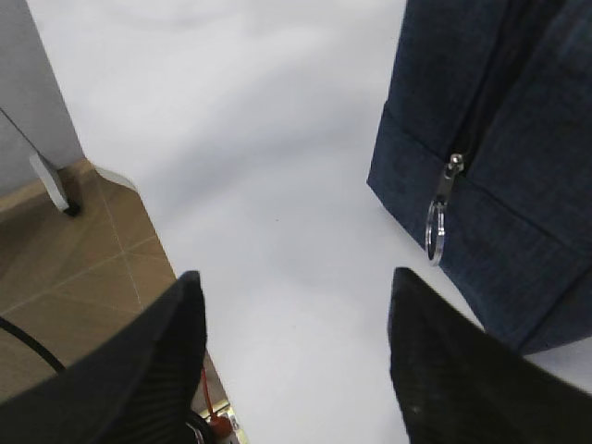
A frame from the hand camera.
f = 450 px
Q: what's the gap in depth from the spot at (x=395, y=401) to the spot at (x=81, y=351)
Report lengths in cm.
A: 90.9
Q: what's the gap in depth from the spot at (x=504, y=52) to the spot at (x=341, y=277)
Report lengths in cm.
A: 13.0
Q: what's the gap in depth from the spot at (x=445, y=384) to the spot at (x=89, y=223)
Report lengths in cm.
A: 130.7
